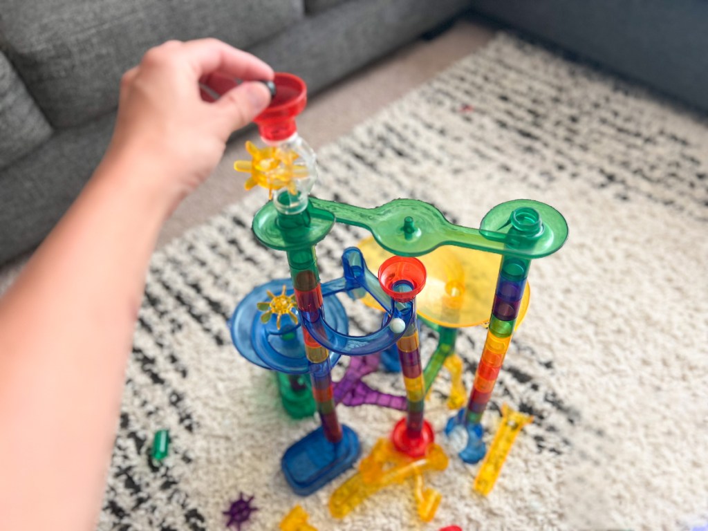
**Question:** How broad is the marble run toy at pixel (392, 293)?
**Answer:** About 34.3 centimeters.

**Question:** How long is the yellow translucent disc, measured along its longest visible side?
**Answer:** About 18.7 centimeters.

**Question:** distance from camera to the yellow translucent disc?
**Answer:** About 96.6 centimeters.

